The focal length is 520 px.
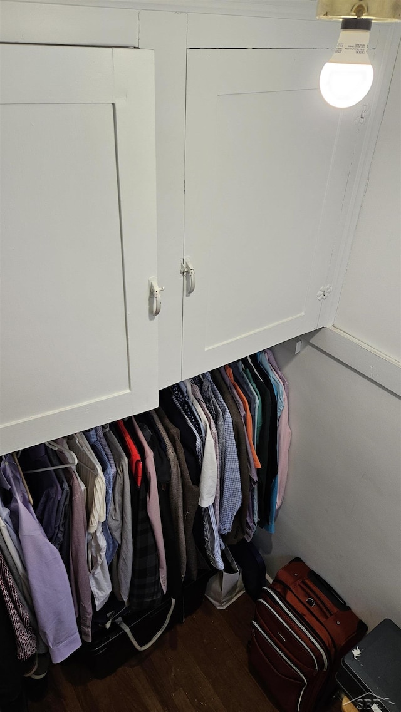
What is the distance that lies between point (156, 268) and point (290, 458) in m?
1.11

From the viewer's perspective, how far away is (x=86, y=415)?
3.67 ft

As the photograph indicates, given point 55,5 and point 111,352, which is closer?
point 55,5

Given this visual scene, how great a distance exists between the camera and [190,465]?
151 cm

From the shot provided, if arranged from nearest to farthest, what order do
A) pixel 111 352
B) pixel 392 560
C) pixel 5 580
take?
pixel 111 352 < pixel 5 580 < pixel 392 560

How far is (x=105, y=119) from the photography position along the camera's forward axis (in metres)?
0.86

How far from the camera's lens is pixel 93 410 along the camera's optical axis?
1123 millimetres

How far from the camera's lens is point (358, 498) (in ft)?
5.52

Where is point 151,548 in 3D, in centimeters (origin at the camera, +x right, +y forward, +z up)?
(-14, 151, -56)

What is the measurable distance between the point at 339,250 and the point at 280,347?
1.45ft

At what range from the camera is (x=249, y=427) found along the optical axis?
1646 millimetres

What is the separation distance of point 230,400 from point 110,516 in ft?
1.60

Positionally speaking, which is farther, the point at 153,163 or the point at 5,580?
the point at 5,580

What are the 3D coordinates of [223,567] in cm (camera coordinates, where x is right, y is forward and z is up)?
(8, 175, -72)

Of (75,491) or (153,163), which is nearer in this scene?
(153,163)

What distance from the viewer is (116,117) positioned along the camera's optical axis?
86 cm

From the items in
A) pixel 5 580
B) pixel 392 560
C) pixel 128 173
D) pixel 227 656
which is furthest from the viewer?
pixel 227 656

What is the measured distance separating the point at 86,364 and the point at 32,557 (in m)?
0.56

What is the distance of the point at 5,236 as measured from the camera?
33.4 inches

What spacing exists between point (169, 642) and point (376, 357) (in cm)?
140

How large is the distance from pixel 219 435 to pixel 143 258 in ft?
2.37

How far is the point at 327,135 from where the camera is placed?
4.04ft

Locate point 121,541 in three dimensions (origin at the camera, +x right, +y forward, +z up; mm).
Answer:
(-232, 1509, -542)
